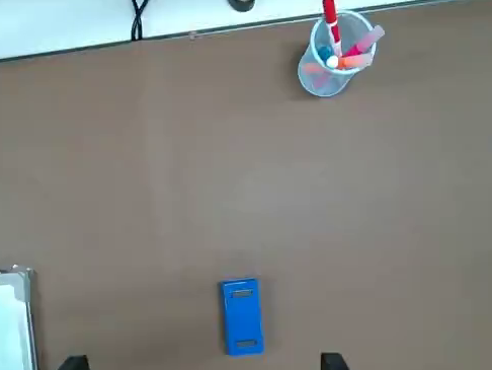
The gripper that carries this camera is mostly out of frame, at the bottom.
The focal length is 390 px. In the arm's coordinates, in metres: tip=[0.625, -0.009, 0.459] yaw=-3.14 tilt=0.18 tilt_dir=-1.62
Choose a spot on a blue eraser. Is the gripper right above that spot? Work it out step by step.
Blue eraser: pixel (241, 297)
Where the gripper would land: (223, 272)
Error right in the picture ≈ 0.026 m
Error up in the picture ≈ -0.033 m
Picture right, in the arm's axes = (cos(yaw), sin(yaw)) = (cos(-3.14), sin(-3.14)) = (-1.000, -0.002)
Picture up, in the arm's axes = (-sin(yaw), cos(yaw)) = (0.002, -1.000)
Move = error right · picture right + error up · picture up = 0.026 · (-1.000, -0.002) + (-0.033) · (0.002, -1.000) = (-0.026, 0.033) m
Target = tip + move = (0.625, -0.009) + (-0.026, 0.033) = (0.599, 0.024) m
Length of the move = √((-0.026)² + 0.033²) = 0.042 m
Lined up (within 0.02 m)? 0.042 ≥ 0.02, so no
